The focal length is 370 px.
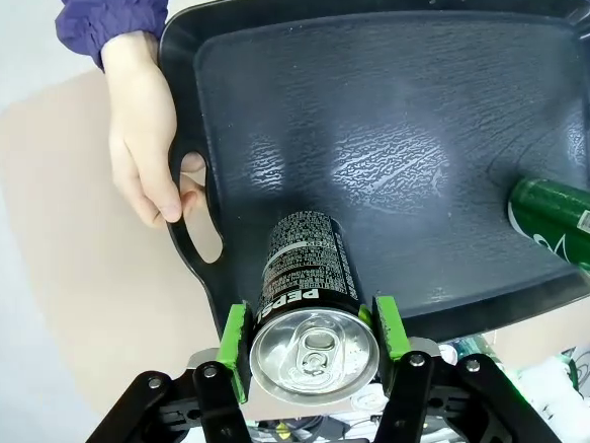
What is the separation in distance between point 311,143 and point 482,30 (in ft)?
0.575

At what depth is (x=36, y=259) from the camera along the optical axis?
492 millimetres

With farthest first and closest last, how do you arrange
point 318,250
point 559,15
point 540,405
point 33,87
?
point 540,405
point 33,87
point 559,15
point 318,250

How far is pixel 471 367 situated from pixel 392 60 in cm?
23.3

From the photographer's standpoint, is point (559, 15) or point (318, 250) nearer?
point (318, 250)

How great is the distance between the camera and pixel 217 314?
0.289 metres

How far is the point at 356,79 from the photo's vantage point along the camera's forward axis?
10.30 inches

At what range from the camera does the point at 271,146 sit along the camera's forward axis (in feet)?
0.907

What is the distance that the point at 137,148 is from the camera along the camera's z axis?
23.2 centimetres

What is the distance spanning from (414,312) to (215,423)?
26.7cm

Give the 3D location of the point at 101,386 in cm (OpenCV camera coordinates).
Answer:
(-35.5, 30.6, 56.4)

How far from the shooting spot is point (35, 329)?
597 mm

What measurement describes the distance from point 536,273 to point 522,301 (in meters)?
0.034

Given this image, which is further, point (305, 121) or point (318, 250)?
point (305, 121)

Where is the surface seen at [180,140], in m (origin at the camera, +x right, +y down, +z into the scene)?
(-0.084, -0.060, 0.258)

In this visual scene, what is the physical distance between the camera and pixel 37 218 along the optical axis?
1.549 ft

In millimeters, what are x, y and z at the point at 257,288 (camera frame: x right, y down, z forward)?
(-32, 57, 307)

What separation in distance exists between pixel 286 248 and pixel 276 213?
0.365 ft

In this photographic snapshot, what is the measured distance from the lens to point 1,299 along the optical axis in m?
0.566

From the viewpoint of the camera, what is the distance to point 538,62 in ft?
0.826

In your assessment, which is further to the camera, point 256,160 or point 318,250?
point 256,160

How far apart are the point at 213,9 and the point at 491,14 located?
0.740 feet

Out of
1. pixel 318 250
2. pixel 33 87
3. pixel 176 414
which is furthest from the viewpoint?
pixel 33 87
